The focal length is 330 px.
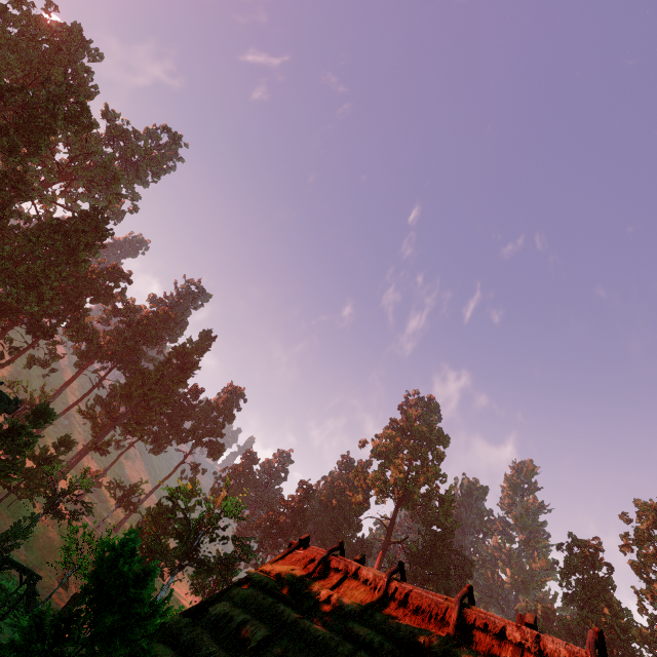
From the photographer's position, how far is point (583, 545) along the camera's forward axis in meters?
51.6

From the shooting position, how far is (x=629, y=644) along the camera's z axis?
4509 cm

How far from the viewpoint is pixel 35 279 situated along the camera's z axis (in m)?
38.2

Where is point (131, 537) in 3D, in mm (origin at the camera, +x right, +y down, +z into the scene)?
(-2637, 2802, 4406)

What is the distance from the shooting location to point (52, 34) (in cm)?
5456

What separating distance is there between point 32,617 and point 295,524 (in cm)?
6140

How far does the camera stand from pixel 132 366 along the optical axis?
5381 cm

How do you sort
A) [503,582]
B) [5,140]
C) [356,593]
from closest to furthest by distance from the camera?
1. [356,593]
2. [5,140]
3. [503,582]

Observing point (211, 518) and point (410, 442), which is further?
point (410, 442)

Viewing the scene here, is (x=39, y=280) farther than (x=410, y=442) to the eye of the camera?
No

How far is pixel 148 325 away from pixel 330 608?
56759mm

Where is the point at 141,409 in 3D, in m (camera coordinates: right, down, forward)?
(-31.46, 13.53, 55.16)

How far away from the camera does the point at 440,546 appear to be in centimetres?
5253

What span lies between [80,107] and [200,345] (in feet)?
125

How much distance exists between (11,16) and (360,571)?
275ft

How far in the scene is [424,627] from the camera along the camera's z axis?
266 inches

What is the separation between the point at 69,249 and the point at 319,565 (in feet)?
157

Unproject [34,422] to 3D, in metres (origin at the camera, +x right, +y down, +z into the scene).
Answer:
(-24.48, 7.82, 27.34)

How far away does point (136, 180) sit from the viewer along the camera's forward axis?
64.6 metres

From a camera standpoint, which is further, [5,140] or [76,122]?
[76,122]

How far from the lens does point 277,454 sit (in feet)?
243

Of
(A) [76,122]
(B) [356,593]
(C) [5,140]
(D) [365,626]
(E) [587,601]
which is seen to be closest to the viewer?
(D) [365,626]

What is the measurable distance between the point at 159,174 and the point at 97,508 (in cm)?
6144
